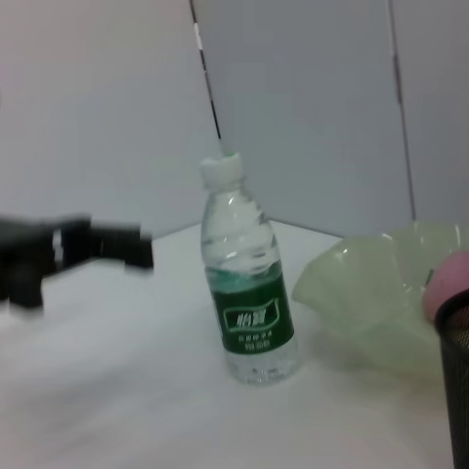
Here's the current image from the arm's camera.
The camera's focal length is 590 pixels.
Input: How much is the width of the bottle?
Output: approx. 5.7 centimeters
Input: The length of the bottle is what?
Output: approx. 18.1 centimeters
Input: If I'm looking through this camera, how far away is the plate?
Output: approx. 54.2 centimeters
